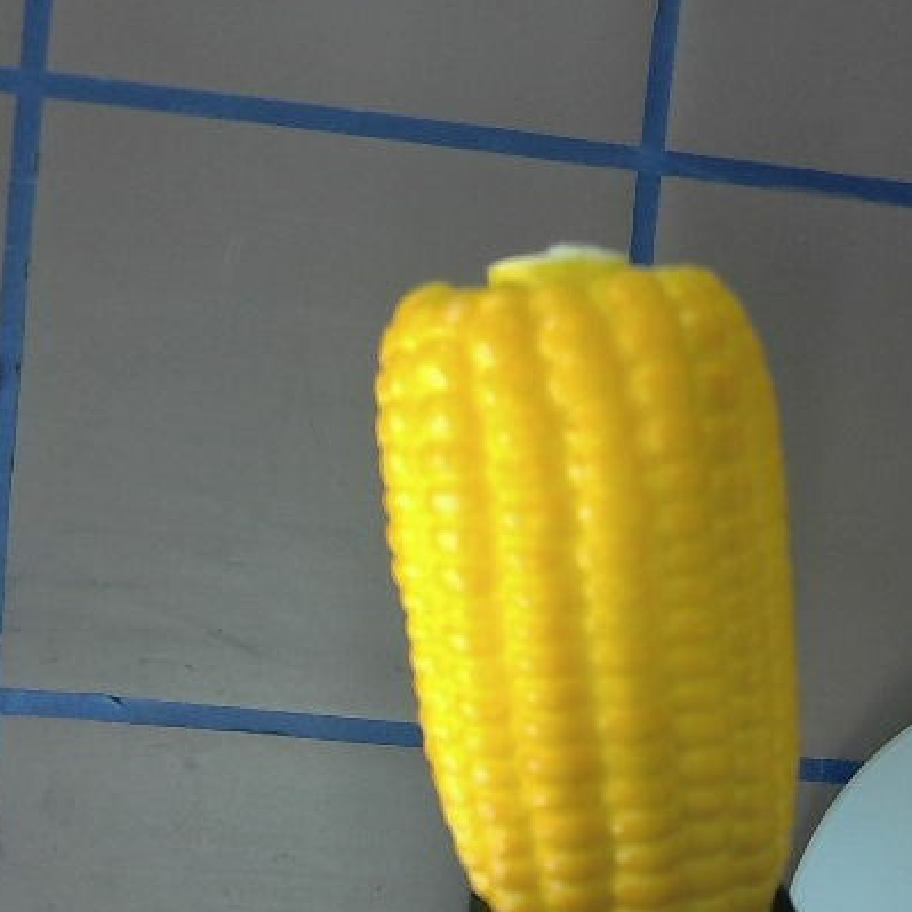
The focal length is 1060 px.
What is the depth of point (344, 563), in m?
0.42
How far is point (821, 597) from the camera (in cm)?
43.6
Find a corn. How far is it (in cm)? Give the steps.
Position in the image: (590, 652)
Opposite edges: (417, 691), (795, 654)
Apparent span = √((795 - 417)² + (691 - 654)²) = 380 px
Actual span ≈ 4.6 cm
Depth = focal length · actual span / apparent span = 1060 · 4.6 / 380 = 12.8 cm
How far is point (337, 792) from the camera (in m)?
0.43
